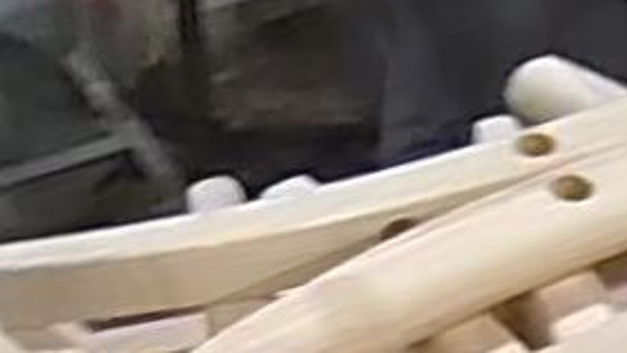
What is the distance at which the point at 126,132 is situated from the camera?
2.366m

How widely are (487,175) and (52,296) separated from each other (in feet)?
0.609

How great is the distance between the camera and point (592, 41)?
1.318 m

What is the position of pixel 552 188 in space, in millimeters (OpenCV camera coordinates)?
(98, 5, 593)

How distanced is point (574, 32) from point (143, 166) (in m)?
1.147

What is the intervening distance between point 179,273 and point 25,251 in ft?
0.205

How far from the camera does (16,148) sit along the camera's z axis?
255.2cm

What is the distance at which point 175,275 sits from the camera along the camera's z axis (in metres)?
0.584

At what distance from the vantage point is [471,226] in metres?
0.571

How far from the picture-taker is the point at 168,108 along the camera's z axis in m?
2.343

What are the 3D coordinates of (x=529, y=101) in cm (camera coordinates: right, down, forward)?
(10.9, -3.8, 73.5)

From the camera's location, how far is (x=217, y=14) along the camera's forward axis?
246.6 cm

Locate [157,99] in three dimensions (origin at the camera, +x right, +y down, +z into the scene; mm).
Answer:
(-249, -123, 2343)

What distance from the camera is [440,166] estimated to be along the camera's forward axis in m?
0.616

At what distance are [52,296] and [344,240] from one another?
120 millimetres

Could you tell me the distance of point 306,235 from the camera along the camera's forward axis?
590 millimetres

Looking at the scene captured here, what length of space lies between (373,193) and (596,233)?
0.305 feet
